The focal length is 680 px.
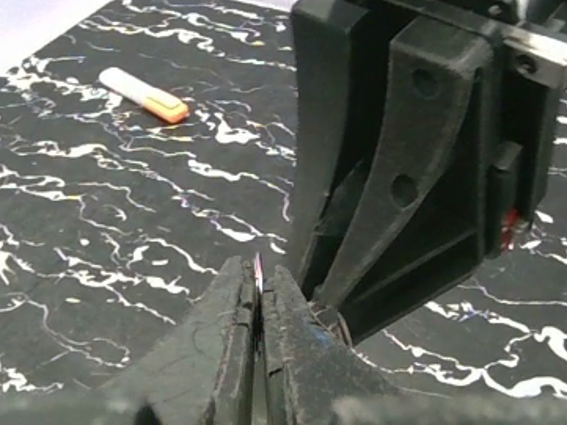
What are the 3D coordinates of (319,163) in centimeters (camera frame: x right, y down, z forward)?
(1.1, -1.4, 20.1)

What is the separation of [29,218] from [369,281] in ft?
1.380

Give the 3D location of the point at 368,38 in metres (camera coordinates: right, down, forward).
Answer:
(0.022, -0.046, 0.177)

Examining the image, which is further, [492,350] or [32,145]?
[32,145]

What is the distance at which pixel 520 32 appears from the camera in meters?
0.164

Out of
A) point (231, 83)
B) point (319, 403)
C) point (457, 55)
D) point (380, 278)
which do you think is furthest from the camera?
point (231, 83)

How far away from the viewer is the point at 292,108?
656 millimetres

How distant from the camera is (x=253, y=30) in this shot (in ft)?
2.534

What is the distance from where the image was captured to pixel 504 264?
0.503 m

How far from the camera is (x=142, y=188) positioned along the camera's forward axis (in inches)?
22.69

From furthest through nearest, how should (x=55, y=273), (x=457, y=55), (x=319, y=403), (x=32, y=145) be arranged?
(x=32, y=145)
(x=55, y=273)
(x=457, y=55)
(x=319, y=403)

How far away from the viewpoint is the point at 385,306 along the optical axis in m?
0.221

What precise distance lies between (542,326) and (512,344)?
1.05 inches

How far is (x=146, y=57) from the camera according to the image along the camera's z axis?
737mm

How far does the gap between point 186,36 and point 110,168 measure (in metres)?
0.235

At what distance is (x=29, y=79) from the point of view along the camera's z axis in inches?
28.07

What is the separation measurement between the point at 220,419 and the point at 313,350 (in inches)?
0.99

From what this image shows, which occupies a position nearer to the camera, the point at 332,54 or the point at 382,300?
the point at 332,54

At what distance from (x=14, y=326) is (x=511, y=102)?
401 mm

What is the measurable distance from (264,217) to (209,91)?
0.638 feet

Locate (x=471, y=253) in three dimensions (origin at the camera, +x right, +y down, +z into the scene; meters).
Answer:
(0.060, 0.013, 0.219)

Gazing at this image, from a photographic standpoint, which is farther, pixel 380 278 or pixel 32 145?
pixel 32 145

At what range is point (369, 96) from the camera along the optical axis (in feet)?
0.622
